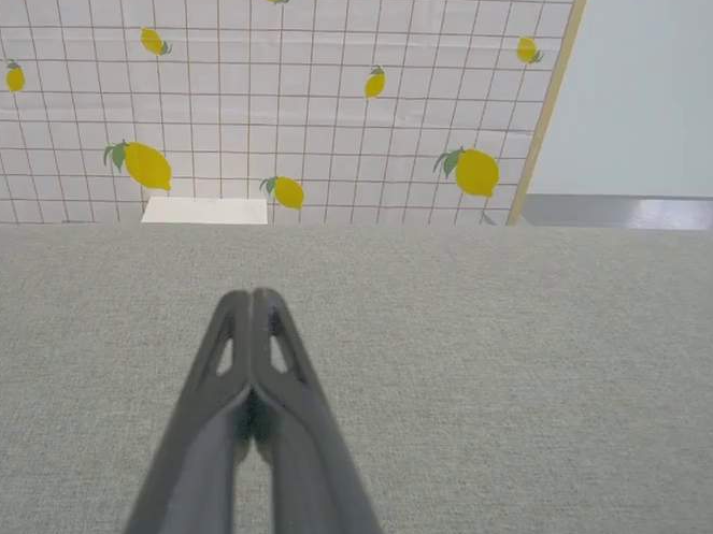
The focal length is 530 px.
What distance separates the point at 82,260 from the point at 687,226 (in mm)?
1412

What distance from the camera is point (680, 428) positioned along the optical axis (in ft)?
1.005

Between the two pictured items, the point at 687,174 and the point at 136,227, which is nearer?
the point at 136,227

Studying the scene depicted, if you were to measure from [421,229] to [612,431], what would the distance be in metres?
0.228

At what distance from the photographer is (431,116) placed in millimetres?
940

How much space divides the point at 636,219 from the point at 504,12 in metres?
0.702

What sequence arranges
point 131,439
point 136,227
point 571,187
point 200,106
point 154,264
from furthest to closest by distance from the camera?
point 571,187 > point 200,106 > point 136,227 > point 154,264 > point 131,439

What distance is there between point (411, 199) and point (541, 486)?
2.606 ft

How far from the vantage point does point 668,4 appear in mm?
1098

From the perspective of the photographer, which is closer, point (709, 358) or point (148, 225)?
point (709, 358)

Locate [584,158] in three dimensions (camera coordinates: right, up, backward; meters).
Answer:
(0.473, 0.233, -1.250)

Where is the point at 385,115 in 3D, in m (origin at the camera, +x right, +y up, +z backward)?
(0.045, 0.258, -0.924)

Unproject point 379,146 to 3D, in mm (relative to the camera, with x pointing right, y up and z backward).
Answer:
(35, 213, -954)

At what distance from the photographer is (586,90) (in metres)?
1.163

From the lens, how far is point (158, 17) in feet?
2.492

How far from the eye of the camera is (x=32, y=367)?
0.897ft

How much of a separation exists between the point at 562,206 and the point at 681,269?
0.888 metres

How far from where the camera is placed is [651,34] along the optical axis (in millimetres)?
1123

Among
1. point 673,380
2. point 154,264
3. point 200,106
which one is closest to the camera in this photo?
point 673,380

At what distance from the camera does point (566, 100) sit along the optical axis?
1.165m

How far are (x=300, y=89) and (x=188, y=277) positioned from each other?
1.937 feet

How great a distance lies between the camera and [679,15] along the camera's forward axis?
1.114m

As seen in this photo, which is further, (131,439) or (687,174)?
(687,174)
